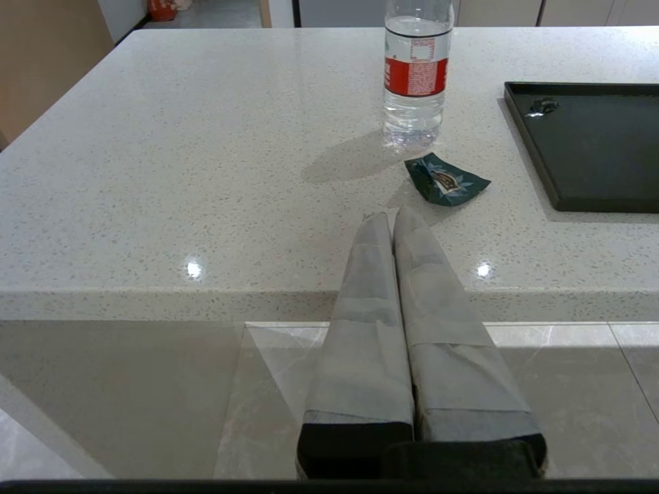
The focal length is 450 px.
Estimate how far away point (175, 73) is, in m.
0.62
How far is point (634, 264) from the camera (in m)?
0.35
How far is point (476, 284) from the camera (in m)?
0.34
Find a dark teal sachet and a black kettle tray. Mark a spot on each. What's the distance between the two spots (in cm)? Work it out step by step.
Dark teal sachet: at (447, 180), depth ≈ 43.2 cm
Black kettle tray: at (624, 151), depth ≈ 46.3 cm
Offset across the image ≈ 19.5 cm
Depth offset = 46.3 − 43.2 = 3.1 cm
Straight-line distance = √(offset across the image² + depth offset²) = √(19.5² + 3.1²) = 19.7 cm
